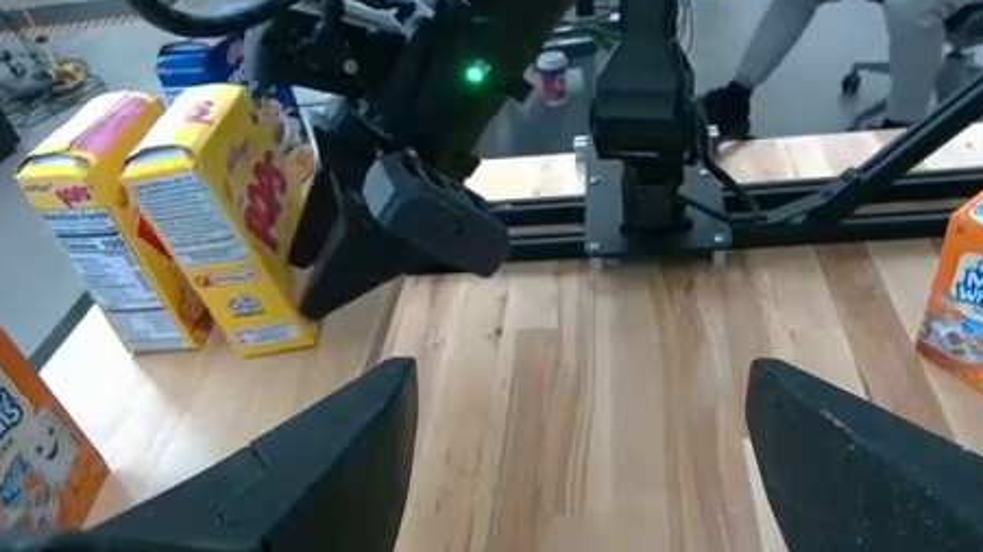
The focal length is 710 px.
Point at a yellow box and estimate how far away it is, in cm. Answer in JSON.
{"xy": [70, 169], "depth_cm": 32.1}
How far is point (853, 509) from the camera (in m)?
0.077
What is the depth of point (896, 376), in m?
0.499
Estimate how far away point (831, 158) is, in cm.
71.4
